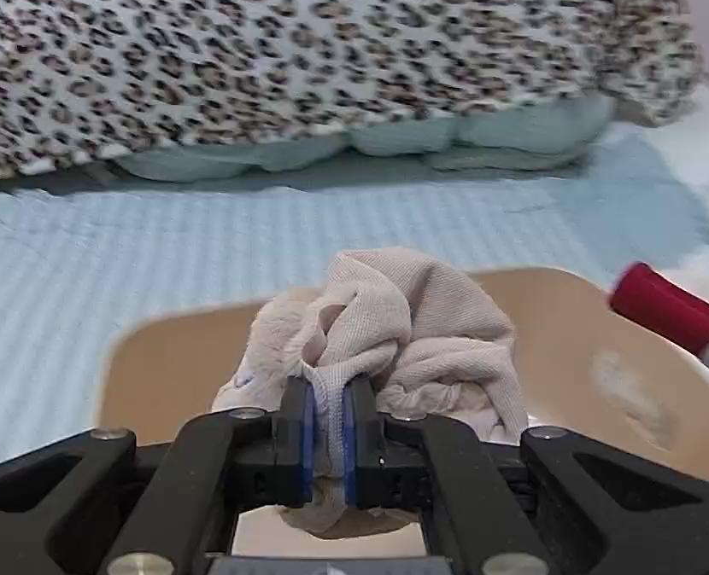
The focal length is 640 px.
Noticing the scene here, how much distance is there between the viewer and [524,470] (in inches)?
3.60

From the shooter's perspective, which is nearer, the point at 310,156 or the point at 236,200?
the point at 236,200

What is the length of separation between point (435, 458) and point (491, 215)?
0.669 metres

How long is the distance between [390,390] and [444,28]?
66.3cm

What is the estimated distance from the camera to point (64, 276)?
1.865ft

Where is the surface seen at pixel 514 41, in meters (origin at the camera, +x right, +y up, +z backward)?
(0.199, 0.299, -0.726)

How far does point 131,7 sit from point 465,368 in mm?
656

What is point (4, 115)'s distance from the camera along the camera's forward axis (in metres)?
0.662

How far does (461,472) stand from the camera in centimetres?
8.7

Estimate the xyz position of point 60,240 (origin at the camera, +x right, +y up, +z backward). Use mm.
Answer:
(-312, 46, -628)

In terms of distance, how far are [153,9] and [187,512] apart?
0.698 meters

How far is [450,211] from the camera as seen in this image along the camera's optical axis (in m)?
0.737

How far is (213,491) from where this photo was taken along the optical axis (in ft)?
0.264

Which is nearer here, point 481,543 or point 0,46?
point 481,543

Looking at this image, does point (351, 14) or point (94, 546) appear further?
point (351, 14)

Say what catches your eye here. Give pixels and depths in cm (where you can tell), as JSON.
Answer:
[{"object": "tan bin", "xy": [568, 350], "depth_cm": 40.8}, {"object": "beige cloth", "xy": [414, 333]}]

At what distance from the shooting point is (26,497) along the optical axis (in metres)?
0.078

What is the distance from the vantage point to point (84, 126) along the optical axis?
0.690 meters
